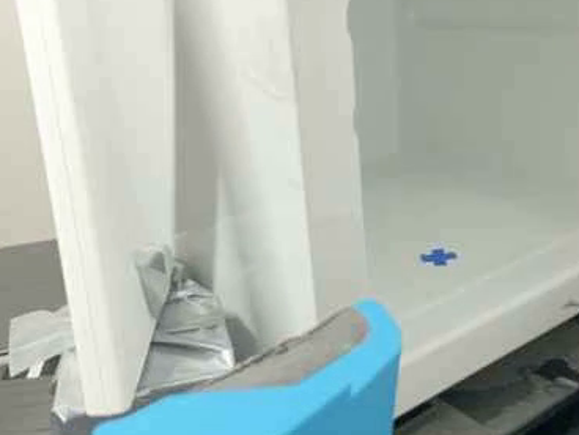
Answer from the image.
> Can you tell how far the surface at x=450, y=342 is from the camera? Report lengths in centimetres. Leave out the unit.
39.6
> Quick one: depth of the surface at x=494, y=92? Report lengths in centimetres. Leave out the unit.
58.0
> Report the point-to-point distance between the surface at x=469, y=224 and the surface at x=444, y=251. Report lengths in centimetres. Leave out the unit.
5.1
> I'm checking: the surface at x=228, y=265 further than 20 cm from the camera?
Yes
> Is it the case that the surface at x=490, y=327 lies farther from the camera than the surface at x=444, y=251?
No
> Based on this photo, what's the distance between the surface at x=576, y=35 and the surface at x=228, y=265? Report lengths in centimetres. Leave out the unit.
31.3
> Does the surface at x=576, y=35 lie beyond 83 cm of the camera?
No
